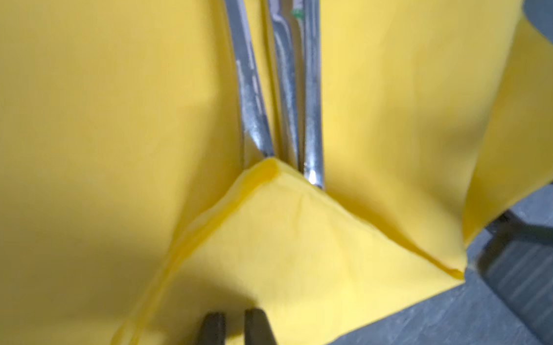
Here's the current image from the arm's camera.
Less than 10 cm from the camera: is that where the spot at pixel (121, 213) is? yes
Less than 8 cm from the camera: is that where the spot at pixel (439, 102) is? no
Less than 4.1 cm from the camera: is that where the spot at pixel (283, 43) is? no
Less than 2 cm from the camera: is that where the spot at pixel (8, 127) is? no
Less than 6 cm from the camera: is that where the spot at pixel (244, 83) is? no
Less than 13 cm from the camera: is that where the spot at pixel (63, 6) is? yes
